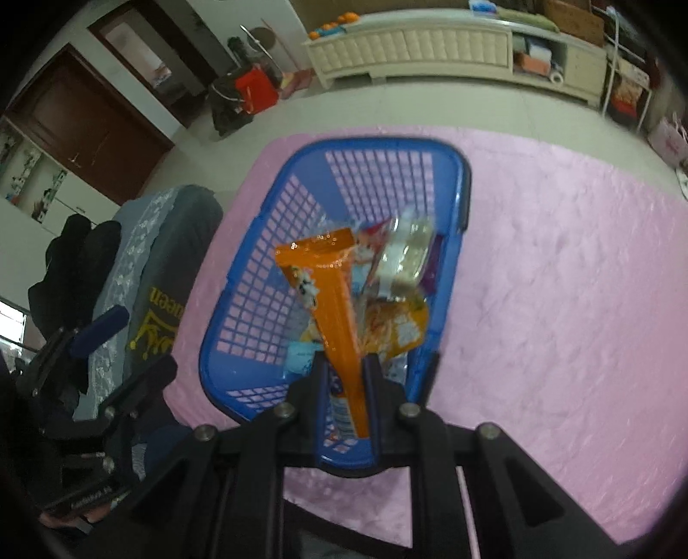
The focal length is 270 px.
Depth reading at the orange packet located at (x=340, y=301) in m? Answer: 0.108 meters
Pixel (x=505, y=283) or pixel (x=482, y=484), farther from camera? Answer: pixel (x=505, y=283)
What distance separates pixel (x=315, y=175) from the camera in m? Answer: 0.258 meters
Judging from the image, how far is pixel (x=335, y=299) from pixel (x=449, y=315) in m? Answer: 0.188 meters
